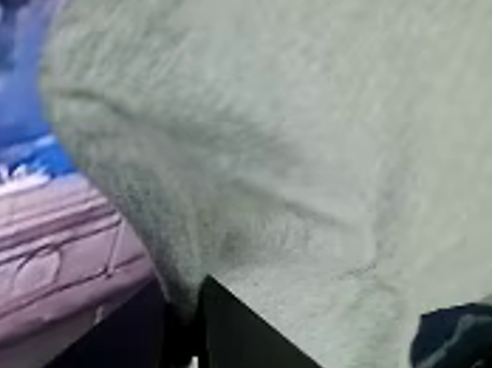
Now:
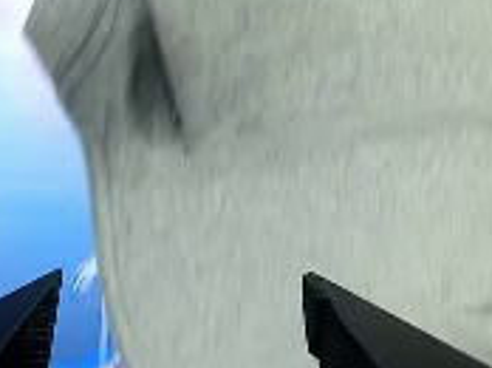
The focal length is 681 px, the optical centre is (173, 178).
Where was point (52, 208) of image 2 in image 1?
out of view
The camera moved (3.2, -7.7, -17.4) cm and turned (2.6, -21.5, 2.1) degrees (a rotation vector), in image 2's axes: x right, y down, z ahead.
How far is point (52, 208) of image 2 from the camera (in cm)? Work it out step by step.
Match in image 1: out of view, so can't triangulate
Estimated depth ≈ 28.1 cm
